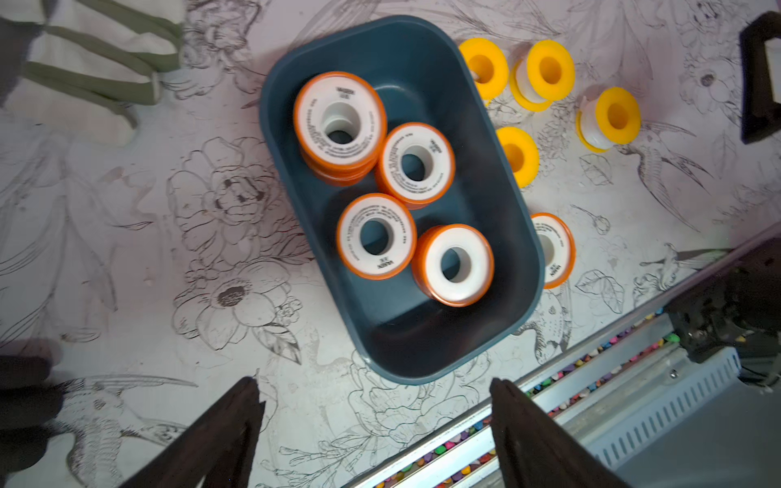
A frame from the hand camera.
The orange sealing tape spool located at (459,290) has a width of 7.5 centimeters.
